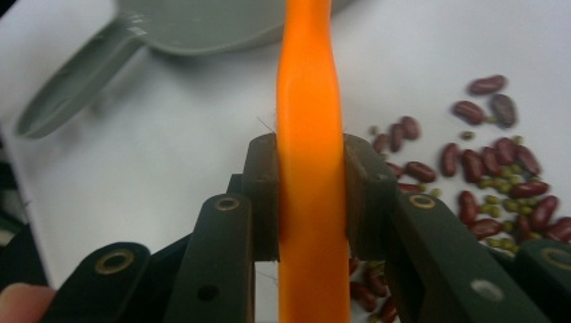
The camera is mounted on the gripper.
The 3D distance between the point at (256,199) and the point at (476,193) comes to 118 millimetres.
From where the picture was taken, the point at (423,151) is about 150 millimetres away.
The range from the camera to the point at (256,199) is 73 millimetres.
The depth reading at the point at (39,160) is 238 millimetres.
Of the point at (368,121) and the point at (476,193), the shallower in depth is the point at (476,193).
